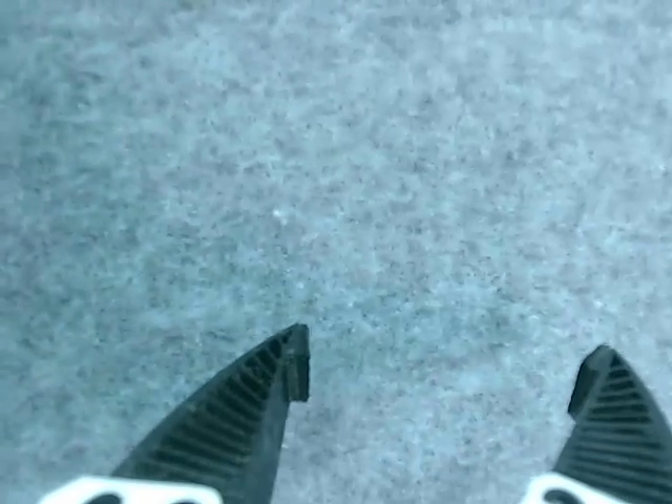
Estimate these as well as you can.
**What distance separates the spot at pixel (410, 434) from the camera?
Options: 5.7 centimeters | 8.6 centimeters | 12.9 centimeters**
12.9 centimeters

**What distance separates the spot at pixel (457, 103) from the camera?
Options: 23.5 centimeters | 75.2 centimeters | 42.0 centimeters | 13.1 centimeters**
13.1 centimeters

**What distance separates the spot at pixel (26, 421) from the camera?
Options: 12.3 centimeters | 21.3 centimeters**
12.3 centimeters

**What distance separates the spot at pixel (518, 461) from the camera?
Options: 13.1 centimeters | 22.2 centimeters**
13.1 centimeters

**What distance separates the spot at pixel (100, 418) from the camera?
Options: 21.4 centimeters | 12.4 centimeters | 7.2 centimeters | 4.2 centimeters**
12.4 centimeters

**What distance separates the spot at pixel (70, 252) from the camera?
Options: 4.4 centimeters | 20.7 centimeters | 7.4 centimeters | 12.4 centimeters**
12.4 centimeters

